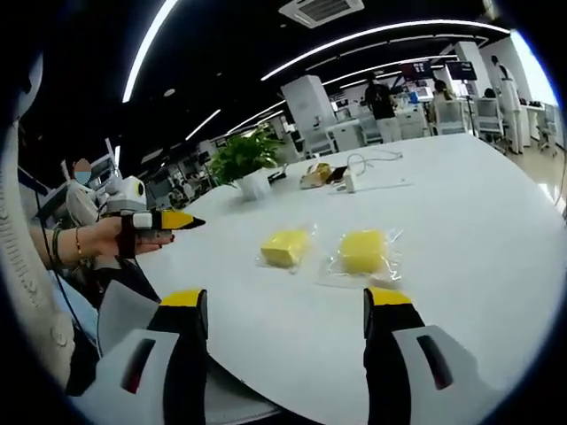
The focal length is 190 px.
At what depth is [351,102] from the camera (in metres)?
4.972

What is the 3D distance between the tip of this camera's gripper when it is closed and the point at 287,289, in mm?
215

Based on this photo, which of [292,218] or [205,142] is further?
[205,142]

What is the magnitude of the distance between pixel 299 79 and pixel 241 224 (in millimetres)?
5662

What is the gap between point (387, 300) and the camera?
7.8cm

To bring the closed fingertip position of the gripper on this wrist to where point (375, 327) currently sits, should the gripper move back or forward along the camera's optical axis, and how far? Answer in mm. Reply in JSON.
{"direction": "back", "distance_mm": 63}

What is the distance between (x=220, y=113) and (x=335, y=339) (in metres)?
5.817

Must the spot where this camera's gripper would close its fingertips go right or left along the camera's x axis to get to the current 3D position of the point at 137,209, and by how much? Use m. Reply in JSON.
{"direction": "left", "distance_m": 0.272}

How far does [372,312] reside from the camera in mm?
73

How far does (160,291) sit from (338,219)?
0.593 m

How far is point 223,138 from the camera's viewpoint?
205.72 inches

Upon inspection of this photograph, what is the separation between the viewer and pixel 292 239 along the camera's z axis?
0.393 metres

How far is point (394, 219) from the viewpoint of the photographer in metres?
0.364

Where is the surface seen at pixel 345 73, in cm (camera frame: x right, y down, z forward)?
(192.8, -430.1, 452.4)

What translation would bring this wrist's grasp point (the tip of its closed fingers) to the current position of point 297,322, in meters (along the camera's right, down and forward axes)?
(0.008, 0.118, 0.121)

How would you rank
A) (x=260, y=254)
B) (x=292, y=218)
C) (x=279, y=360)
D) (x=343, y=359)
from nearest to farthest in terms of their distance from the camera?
(x=343, y=359)
(x=279, y=360)
(x=260, y=254)
(x=292, y=218)

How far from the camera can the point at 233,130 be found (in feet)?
17.294

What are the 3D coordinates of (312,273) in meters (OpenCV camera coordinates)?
(0.052, 0.120, 0.336)

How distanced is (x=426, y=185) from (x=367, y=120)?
285.9cm

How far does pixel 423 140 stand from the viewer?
0.750 metres

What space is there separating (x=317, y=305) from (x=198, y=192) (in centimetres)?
597.0

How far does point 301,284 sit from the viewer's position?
319mm

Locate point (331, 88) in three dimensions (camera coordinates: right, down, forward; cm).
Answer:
(152.8, -397.7, 502.3)

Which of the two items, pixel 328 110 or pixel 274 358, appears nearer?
pixel 274 358

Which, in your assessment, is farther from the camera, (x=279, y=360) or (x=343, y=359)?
(x=279, y=360)

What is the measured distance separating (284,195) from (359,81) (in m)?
5.951

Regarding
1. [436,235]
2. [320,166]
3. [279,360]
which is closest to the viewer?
[279,360]
